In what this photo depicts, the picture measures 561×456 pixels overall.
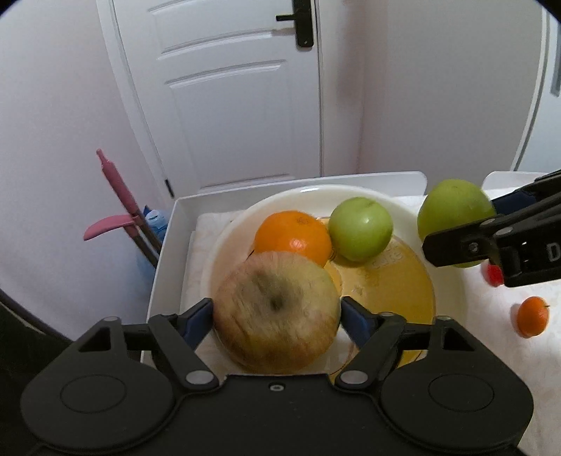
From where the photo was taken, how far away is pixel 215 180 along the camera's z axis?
124.0 cm

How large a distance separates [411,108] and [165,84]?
0.917 m

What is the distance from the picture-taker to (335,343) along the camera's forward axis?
0.171 m

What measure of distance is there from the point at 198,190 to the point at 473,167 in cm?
118.5

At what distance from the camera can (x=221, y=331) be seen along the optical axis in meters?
0.125

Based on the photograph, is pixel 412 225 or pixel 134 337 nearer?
pixel 134 337

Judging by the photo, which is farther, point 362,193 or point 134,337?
point 362,193

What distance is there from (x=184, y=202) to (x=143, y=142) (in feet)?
3.298

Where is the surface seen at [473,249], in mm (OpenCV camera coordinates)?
(85, 3, 90)

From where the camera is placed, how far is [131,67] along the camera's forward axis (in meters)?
0.756

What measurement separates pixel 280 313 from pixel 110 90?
110.2 cm

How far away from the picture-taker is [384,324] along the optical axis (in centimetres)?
9.1

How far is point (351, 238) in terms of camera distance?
0.189m

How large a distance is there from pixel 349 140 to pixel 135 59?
102.6 cm

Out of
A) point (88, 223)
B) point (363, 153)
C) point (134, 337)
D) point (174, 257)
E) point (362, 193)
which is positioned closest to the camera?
point (134, 337)

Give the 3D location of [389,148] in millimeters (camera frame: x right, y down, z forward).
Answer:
(422, -353, 878)

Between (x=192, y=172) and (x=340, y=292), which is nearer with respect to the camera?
(x=340, y=292)

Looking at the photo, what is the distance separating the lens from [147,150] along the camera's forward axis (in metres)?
1.044

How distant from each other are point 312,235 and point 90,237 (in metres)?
0.378

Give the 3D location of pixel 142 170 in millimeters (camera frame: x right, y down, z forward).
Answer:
(-621, -330, 1057)

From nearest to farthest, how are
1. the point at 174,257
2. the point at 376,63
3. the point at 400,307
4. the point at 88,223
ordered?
the point at 400,307
the point at 174,257
the point at 88,223
the point at 376,63

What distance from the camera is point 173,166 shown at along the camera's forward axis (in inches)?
45.07

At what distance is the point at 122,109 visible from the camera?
33.36 inches
